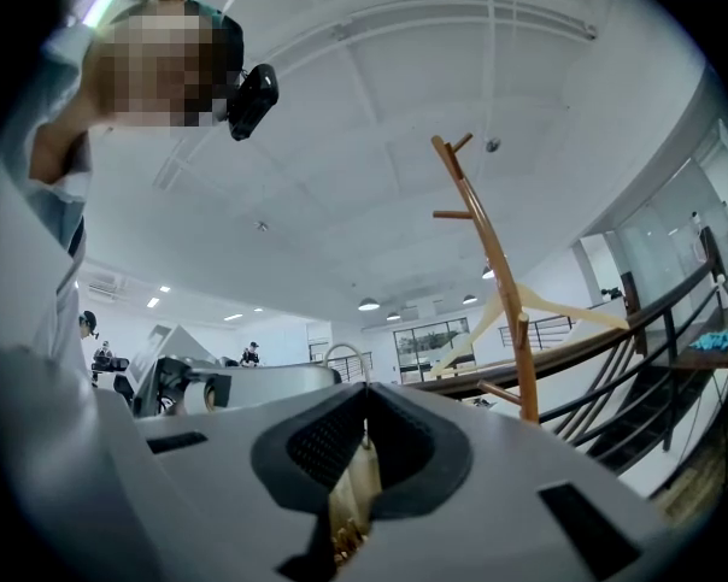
Does the coat rack located at (506, 299) or the spot at pixel (515, 376) sit farther from the camera?
The spot at pixel (515, 376) is further.

Compute the norm of the vector from the coat rack located at (506, 299) to the spot at pixel (253, 147).
Roughly 2.85 metres.

Judging from the image, how far is the spot at pixel (289, 183) from the spot at pixel (488, 198)?
~3.60 metres

